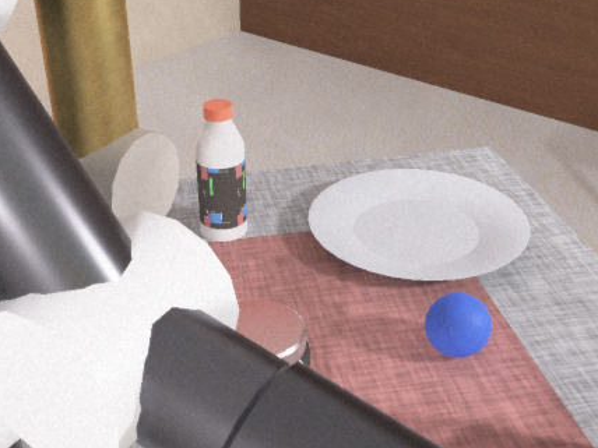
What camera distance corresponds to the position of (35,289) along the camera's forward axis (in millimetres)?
283

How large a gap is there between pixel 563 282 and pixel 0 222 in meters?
0.661

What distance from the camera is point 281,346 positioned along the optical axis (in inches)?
20.56

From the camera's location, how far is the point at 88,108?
2.123 feet

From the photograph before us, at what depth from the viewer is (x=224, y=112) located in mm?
819

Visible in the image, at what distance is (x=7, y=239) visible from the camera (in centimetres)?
27.6

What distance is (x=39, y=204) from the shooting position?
0.915 feet

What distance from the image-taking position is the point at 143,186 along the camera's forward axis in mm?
690

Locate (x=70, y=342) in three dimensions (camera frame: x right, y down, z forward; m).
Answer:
(-0.077, 0.040, 0.268)

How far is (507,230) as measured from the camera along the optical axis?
879 mm

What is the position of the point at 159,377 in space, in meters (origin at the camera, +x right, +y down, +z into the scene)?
(-0.049, 0.054, 0.282)

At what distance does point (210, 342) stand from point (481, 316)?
44.5 cm

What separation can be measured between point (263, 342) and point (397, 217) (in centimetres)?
42.7
